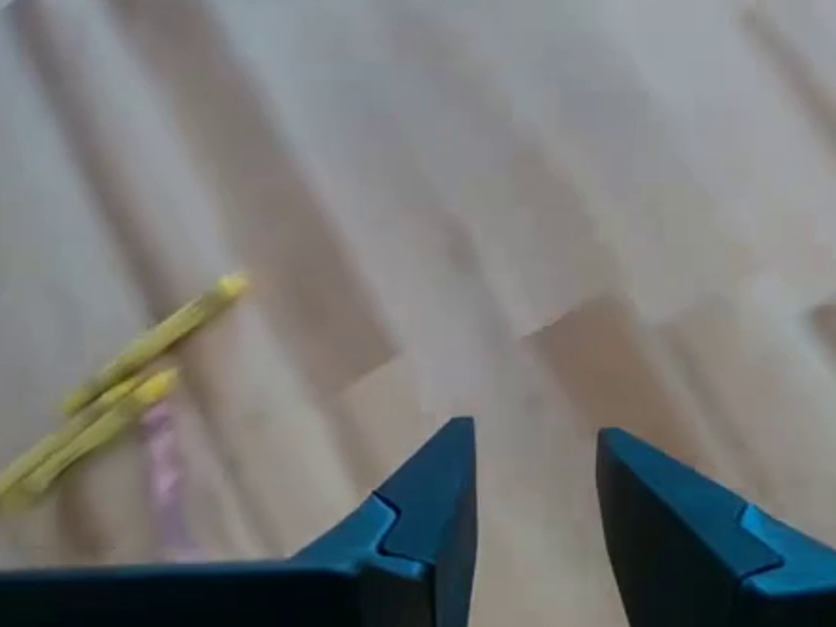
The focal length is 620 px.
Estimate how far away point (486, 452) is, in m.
0.234
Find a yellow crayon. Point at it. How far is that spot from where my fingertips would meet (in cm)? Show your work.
Where the fingertips would meet: pixel (553, 449), depth ≈ 10.9 cm
Yellow crayon: pixel (197, 313), depth ≈ 24.8 cm
Ahead = object depth − fingertip depth = 24.8 − 10.9 = 13.9 cm
Right of the fingertips ≈ -12.9 cm
Down from the fingertips ≈ -3.0 cm
Total distance = √(ahead² + right² + down²) = √(13.9² + (-12.9)² + (-3.0)²) = 19.2 cm
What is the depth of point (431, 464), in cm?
8.6
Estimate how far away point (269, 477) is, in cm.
24.2
